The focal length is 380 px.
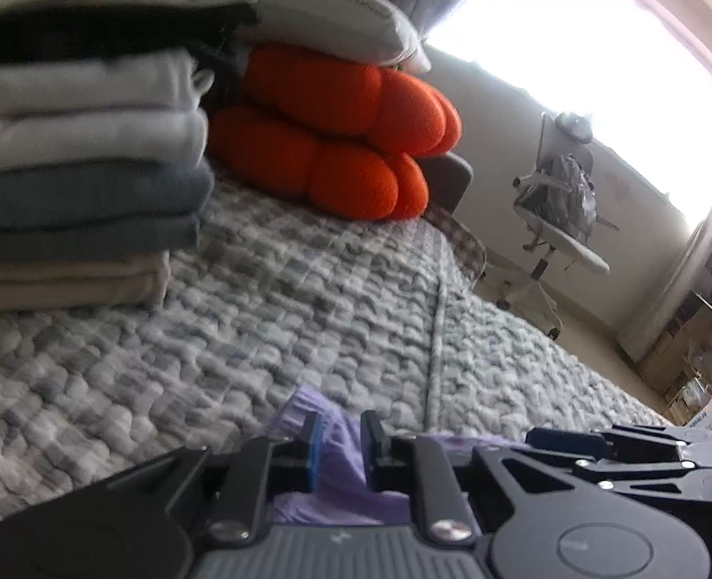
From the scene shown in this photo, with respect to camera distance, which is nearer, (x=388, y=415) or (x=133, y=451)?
(x=133, y=451)

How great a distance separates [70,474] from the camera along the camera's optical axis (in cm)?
11.6

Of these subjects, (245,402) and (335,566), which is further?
(245,402)

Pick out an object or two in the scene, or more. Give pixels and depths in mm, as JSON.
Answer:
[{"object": "lilac garment", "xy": [334, 505], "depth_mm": 142}, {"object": "office chair", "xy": [556, 226], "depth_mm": 1608}]

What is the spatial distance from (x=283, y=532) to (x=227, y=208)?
0.391 m

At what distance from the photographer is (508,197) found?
7.136 feet

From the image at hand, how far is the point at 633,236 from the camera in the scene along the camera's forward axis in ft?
6.657

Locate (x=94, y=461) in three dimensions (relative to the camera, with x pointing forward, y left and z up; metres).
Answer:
(0.127, 0.117, -0.074)

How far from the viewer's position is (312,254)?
382 mm

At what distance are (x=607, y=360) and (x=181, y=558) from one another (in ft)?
7.978

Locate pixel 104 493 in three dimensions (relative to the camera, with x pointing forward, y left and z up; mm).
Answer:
(57, 51, -40)

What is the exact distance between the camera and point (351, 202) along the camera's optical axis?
1.629ft

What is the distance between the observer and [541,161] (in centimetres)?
166.2

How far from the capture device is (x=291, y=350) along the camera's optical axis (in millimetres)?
255

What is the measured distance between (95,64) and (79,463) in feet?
0.623

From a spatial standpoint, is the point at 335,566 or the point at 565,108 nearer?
the point at 335,566

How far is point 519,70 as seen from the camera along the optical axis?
1.907 metres

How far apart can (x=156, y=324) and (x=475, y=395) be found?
8.99 inches
